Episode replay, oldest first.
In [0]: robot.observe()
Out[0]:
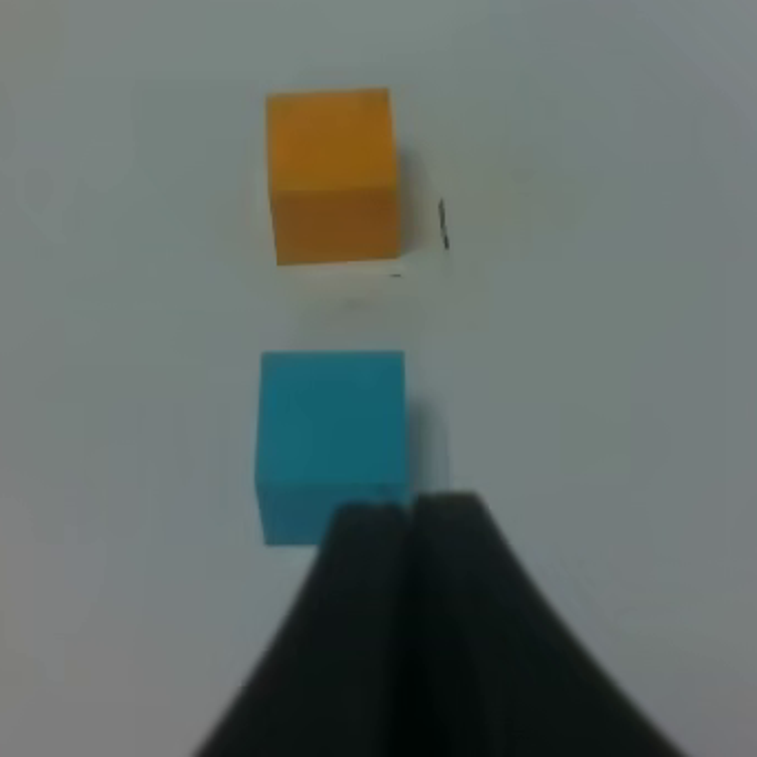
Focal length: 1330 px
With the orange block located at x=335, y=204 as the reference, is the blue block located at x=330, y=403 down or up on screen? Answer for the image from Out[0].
Down
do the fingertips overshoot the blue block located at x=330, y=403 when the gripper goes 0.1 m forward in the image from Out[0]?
No
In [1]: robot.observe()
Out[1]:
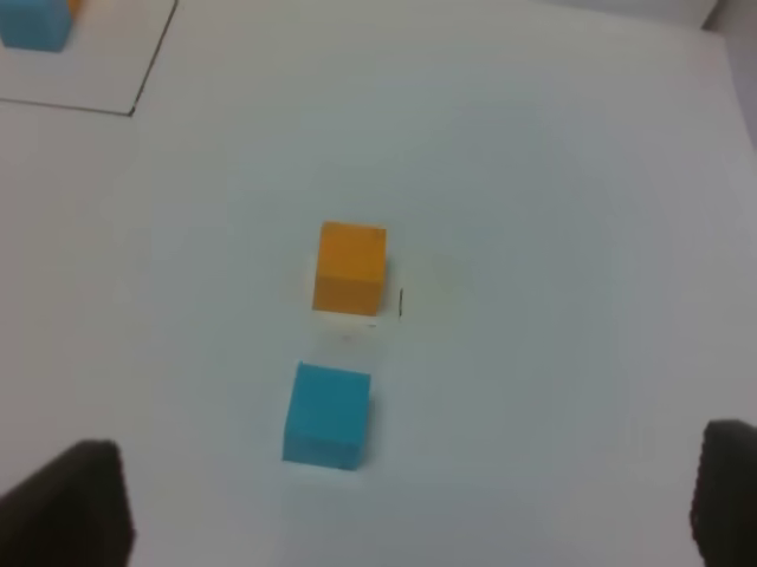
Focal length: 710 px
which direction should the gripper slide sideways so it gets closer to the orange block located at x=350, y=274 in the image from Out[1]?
Left
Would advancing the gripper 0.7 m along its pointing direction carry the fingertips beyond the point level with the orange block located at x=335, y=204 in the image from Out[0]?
Yes
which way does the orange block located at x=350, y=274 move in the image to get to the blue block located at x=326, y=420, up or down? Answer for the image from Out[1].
Down
